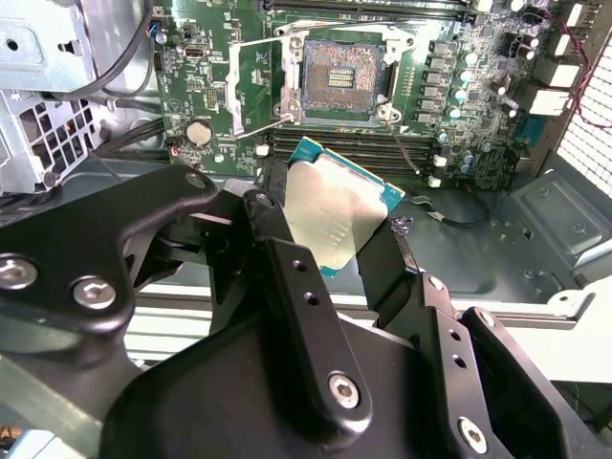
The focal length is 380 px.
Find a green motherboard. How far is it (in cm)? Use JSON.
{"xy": [387, 81], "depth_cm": 28.7}
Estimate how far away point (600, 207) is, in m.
0.234
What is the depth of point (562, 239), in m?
0.236
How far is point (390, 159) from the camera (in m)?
0.326
